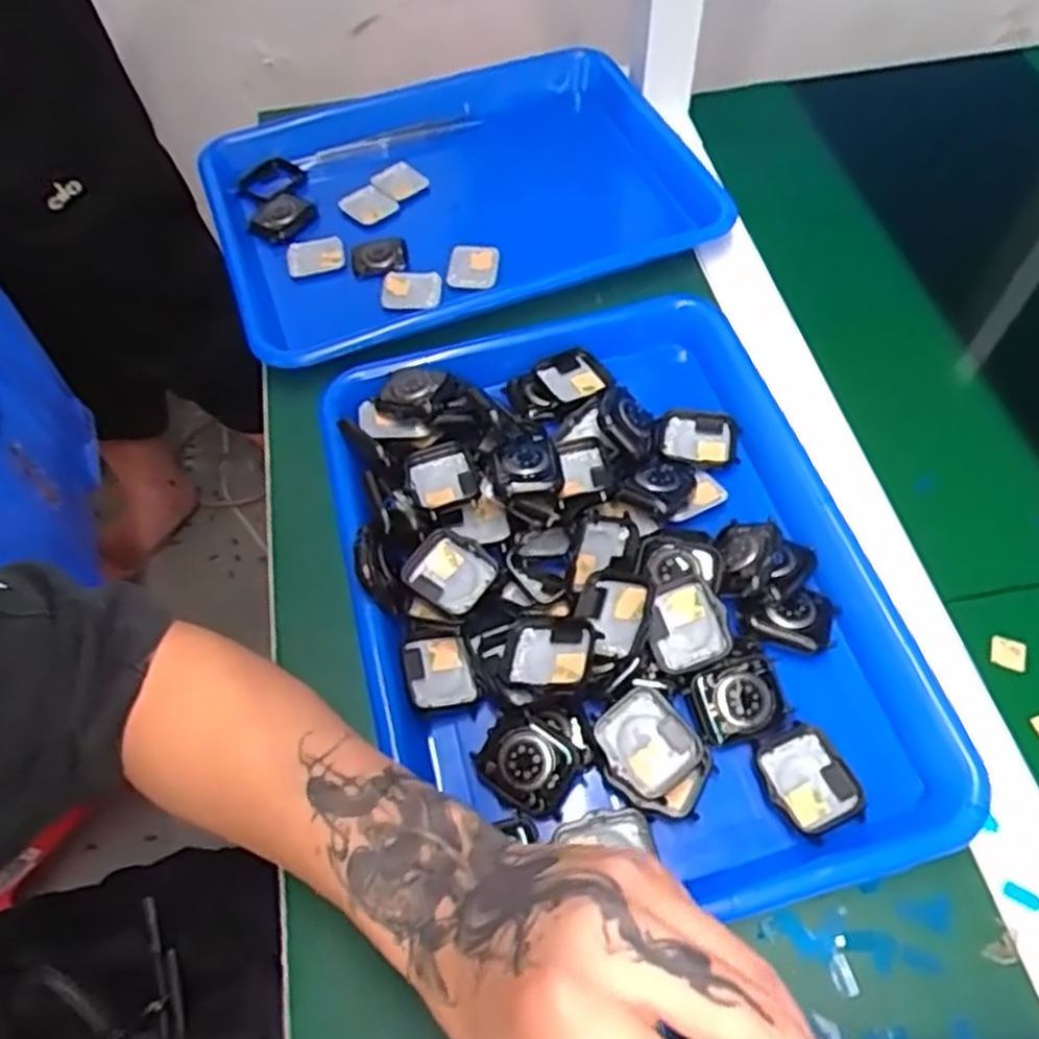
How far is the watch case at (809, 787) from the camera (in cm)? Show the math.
Edges: (776, 732), (830, 830)
Physical size ≈ 5.1 cm
Apparent size = √((830 - 776)² + (830 - 732)²) = 112 px
Focal length ≈ 800 px
Distance = focal length × physical size / apparent size = 800 × 5.1 / 112 = 36.4 cm
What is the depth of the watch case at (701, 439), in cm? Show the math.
Edges: (656, 439), (736, 439)
Physical size ≈ 4.7 cm
Apparent size = 736 - 656 = 80 px
Distance = focal length × physical size / apparent size = 800 × 4.7 / 80 = 47.0 cm
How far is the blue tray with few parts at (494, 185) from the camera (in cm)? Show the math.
Edges: (241, 321), (716, 178)
Physical size ≈ 37.0 cm
Apparent size = √((716 - 241)² + (321 - 178)²) = 496 px
Distance = focal length × physical size / apparent size = 800 × 37.0 / 496 = 59.7 cm
